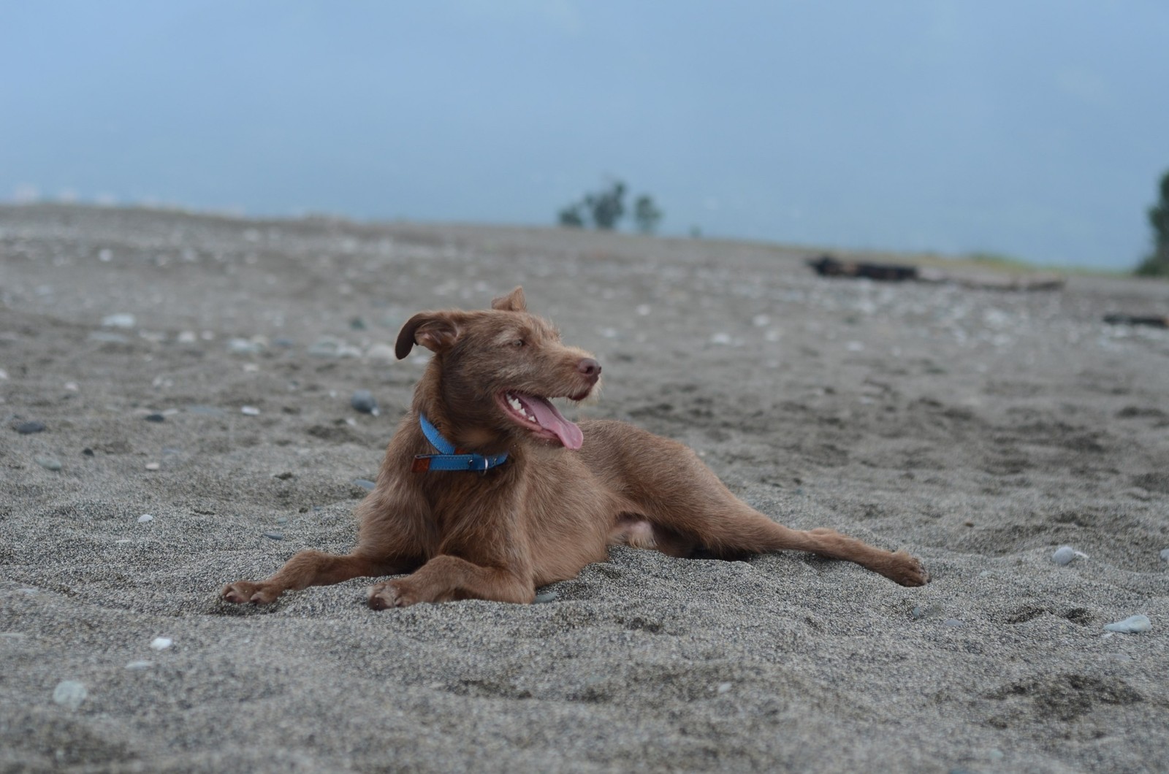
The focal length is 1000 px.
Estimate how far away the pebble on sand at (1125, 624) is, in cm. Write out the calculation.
Opposite edges: (1104, 629), (1151, 622)
Real size ≈ 17.8 cm
Apparent size = sqrt((1151 - 1104)^2 + (629 - 622)^2) = 48 px
Depth = focal length * real size / apparent size = 1000 * 17.8 / 48 = 370.8 cm
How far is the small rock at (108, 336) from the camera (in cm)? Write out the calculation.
Opposite edges: (88, 335), (129, 339)
Real size ≈ 37.3 cm
Apparent size = sqrt((129 - 88)^2 + (339 - 335)^2) = 41 px
Depth = focal length * real size / apparent size = 1000 * 37.3 / 41 = 909.8 cm
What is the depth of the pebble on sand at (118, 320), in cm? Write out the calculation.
Opposite edges: (102, 318), (135, 321)
Real size ≈ 33.0 cm
Apparent size = sqrt((135 - 102)^2 + (321 - 318)^2) = 33 px
Depth = focal length * real size / apparent size = 1000 * 33.0 / 33 = 1000.0 cm
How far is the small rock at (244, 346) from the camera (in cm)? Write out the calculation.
Opposite edges: (227, 345), (262, 347)
Real size ≈ 32.1 cm
Apparent size = sqrt((262 - 227)^2 + (347 - 345)^2) = 35 px
Depth = focal length * real size / apparent size = 1000 * 32.1 / 35 = 917.1 cm
